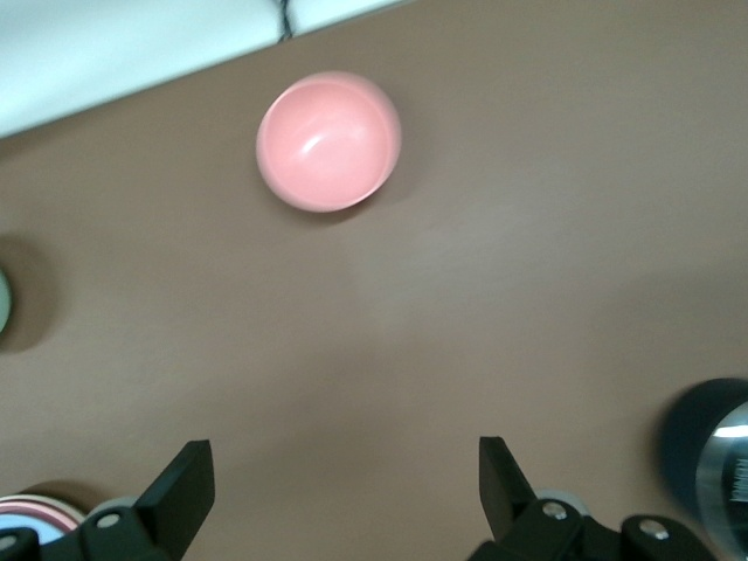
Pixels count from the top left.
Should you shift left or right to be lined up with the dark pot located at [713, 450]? right
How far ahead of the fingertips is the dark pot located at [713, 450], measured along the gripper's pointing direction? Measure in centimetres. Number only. 21.9
